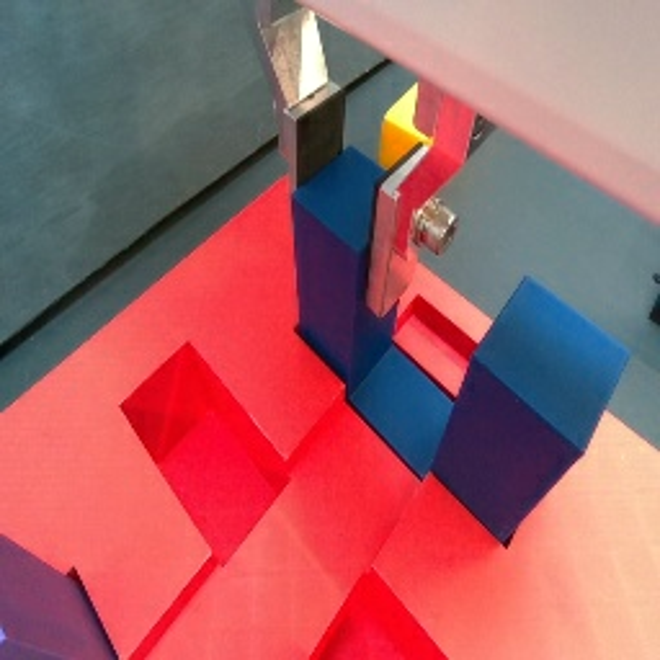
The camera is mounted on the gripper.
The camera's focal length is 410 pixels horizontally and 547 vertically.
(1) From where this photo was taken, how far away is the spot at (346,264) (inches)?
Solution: 5 in
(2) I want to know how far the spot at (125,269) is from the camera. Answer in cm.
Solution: 27 cm
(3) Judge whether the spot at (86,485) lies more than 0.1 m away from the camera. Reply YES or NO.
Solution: YES
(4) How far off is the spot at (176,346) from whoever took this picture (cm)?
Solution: 18 cm
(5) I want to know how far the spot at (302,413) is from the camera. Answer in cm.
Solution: 16 cm
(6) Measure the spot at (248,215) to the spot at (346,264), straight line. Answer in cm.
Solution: 9 cm
